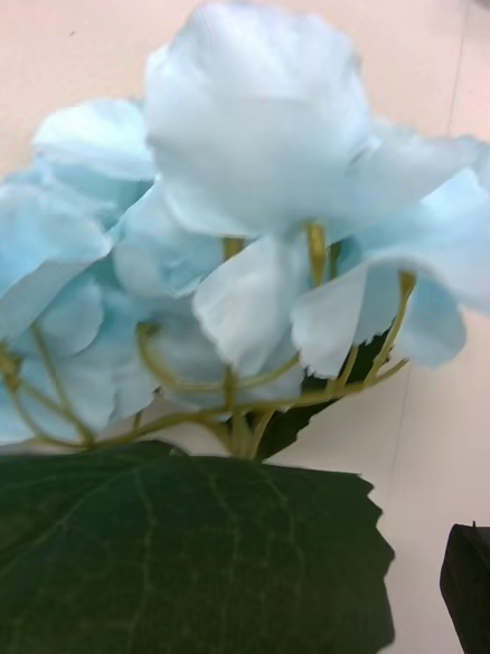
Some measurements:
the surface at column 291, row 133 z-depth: 3 inches.
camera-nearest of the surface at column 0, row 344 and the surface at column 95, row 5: The surface at column 0, row 344.
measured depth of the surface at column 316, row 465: 6 inches.
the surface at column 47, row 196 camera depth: 3 inches.
